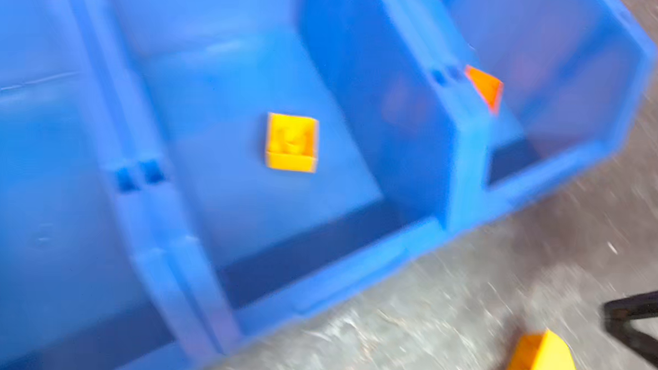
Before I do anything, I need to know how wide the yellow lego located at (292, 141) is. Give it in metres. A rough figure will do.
about 0.04 metres
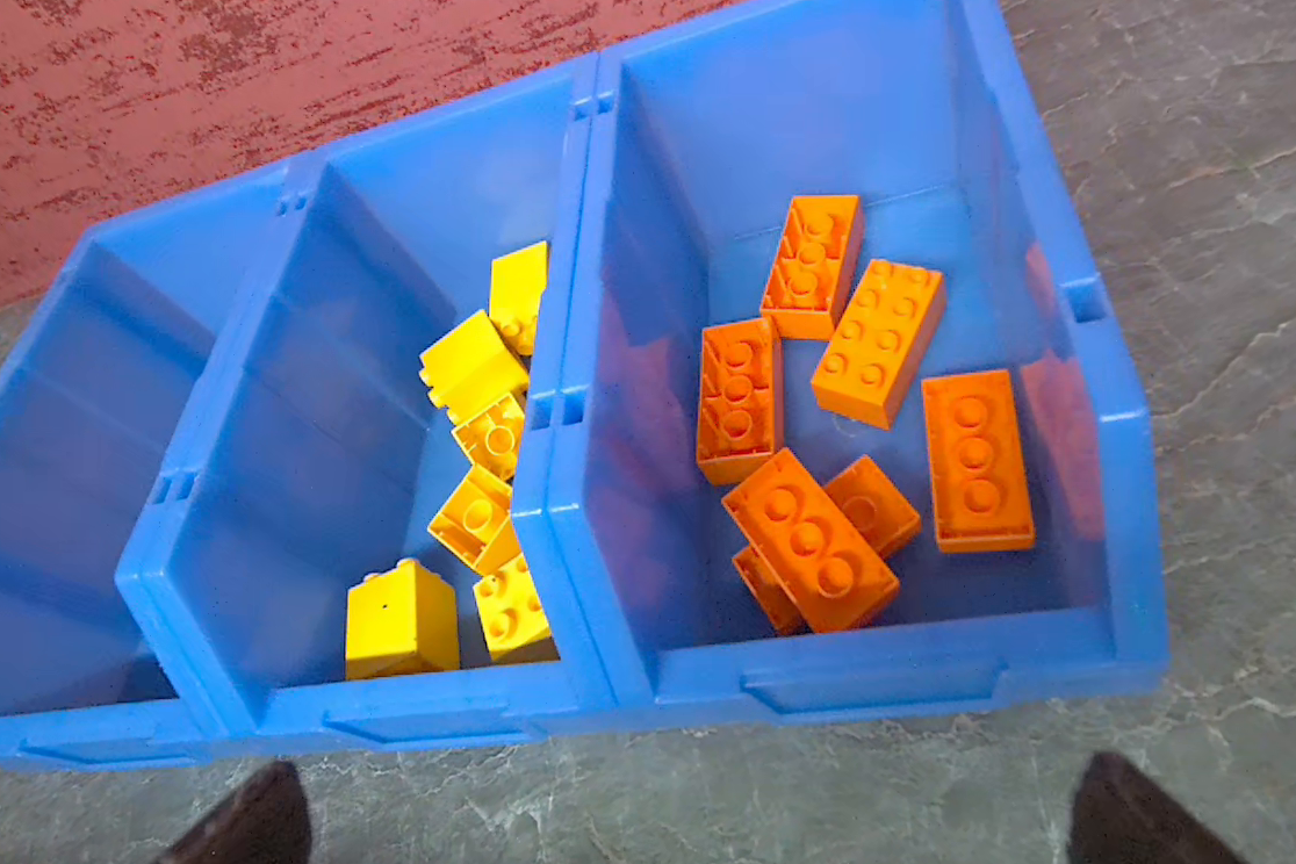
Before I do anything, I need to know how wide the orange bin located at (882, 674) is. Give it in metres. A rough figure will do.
about 0.16 metres
